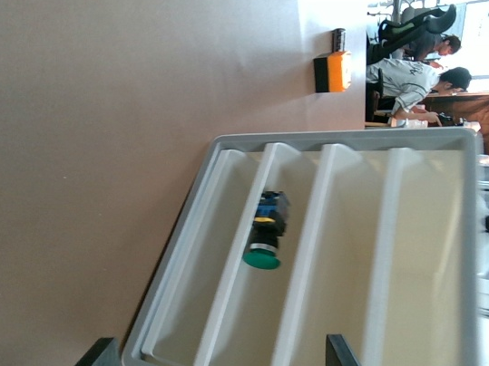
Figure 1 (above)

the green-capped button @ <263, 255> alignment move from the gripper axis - Right 2.8cm, up 0.1cm.
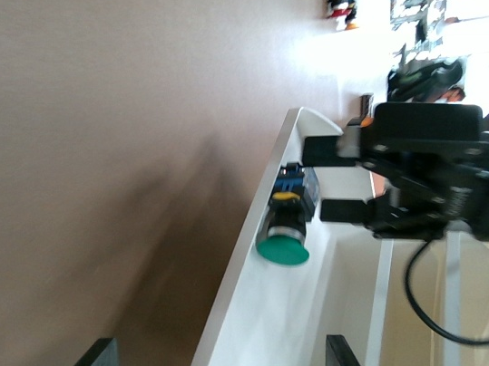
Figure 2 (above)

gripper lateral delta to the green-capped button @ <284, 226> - Right 3.8cm.
